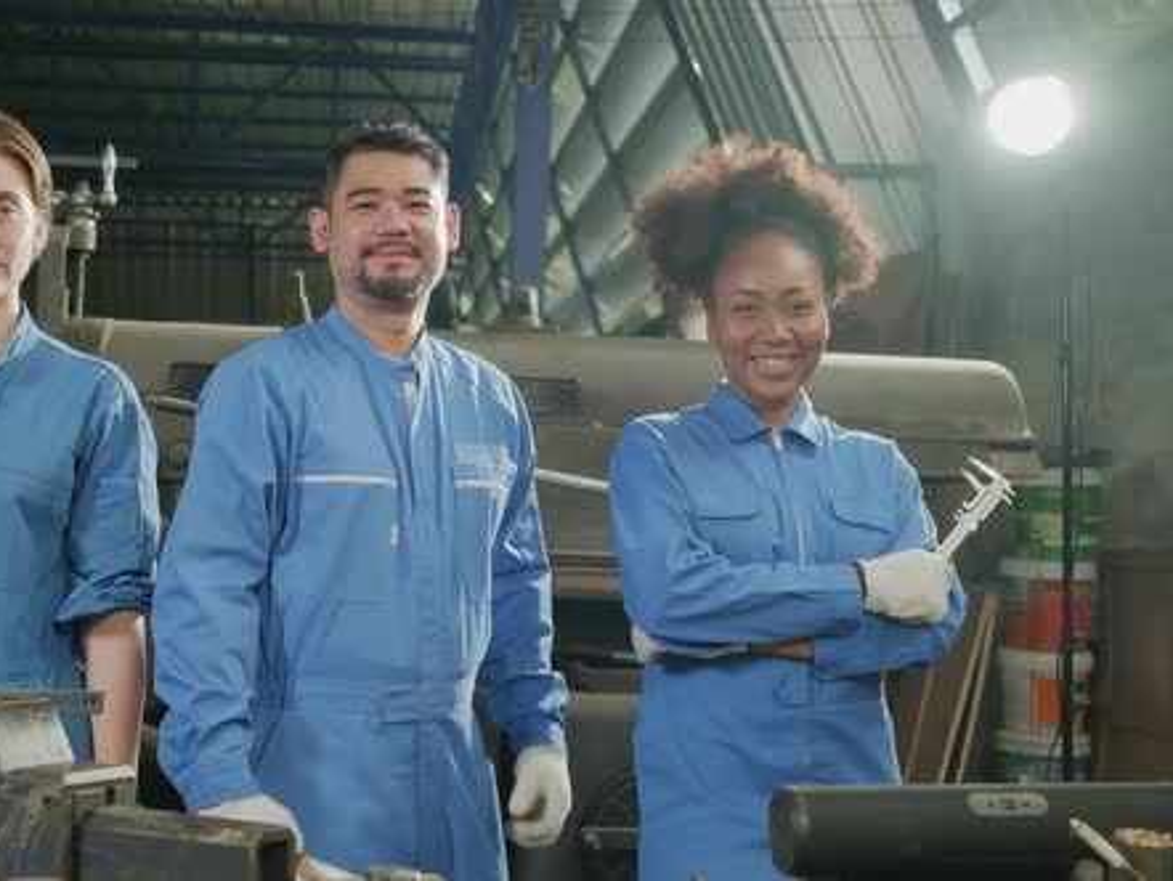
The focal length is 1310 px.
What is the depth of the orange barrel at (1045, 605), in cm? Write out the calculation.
Edges: (1048, 560), (1048, 652)
Actual span ≈ 21.8 cm
Apparent span = 652 − 560 = 92 px
Depth = focal length × actual span ÷ apparent span = 1310 × 21.8 ÷ 92 = 310.4 cm
